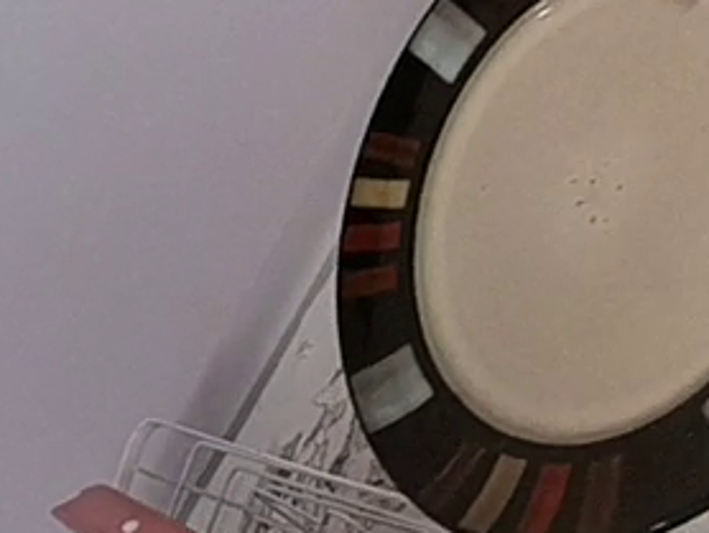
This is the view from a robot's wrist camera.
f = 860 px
Q: Is the point at (x=100, y=200) in excess of 90 cm from the lens? Reply YES or NO.
A: NO
Q: How far from the camera would you say the point at (x=212, y=1) is? Round it.
A: The camera is 55 cm from the point at (x=212, y=1).
Q: Given the point at (x=396, y=67) and the point at (x=3, y=406), return the one farther from the camera.
A: That's the point at (x=3, y=406).
Q: Find the distance between the point at (x=705, y=376) and the camera. Round it.
A: About 21 cm.
Q: ok so the point at (x=506, y=473) and the point at (x=348, y=156), which one is further away from the camera in this shot
A: The point at (x=348, y=156), by depth.
Q: Measure the point at (x=396, y=67) to the point at (x=100, y=200), straight line. Round it.
A: About 29 cm, straight-line.
Q: What's the distance between the point at (x=705, y=376) and the point at (x=212, y=1)? Round it.
A: roughly 44 cm
